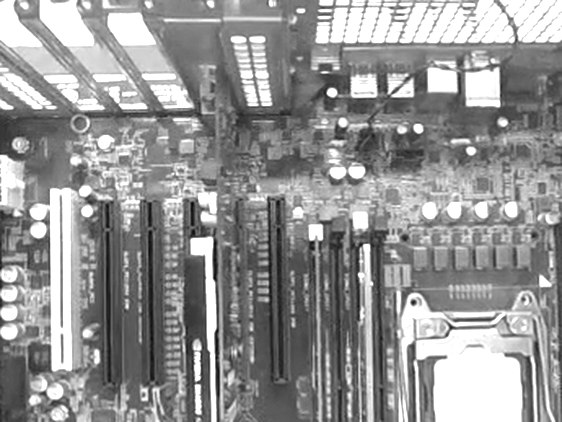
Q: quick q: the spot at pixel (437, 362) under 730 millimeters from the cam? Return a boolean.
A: True
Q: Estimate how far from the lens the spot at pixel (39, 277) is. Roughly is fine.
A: 320 millimeters.
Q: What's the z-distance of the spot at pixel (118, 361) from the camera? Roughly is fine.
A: 313 millimeters.
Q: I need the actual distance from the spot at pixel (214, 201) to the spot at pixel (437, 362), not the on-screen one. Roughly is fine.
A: 137 millimeters.
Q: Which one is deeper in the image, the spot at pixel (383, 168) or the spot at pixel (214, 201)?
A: The spot at pixel (383, 168).
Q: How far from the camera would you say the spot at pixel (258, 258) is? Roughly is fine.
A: 320 millimeters.
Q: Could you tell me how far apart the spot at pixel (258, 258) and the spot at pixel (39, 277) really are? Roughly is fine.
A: 106 millimeters.
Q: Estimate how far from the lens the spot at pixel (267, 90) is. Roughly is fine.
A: 295 millimeters.
